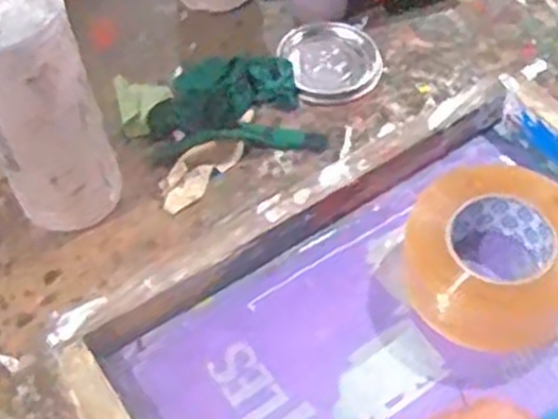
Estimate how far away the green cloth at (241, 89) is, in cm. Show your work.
Edges: (152, 155), (327, 141)
Actual size ≈ 16.0 cm
Size in pixels = √((327 - 152)² + (155 - 141)²) = 176 px
Focal length ≈ 820 px
Depth = focal length × actual size / size in pixels = 820 × 16.0 / 176 = 74.5 cm
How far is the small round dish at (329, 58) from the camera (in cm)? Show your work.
Edges: (275, 54), (381, 54)
Actual size ≈ 10.2 cm
Size in pixels = 381 - 275 = 106 px
Depth = focal length × actual size / size in pixels = 820 × 10.2 / 106 = 78.9 cm
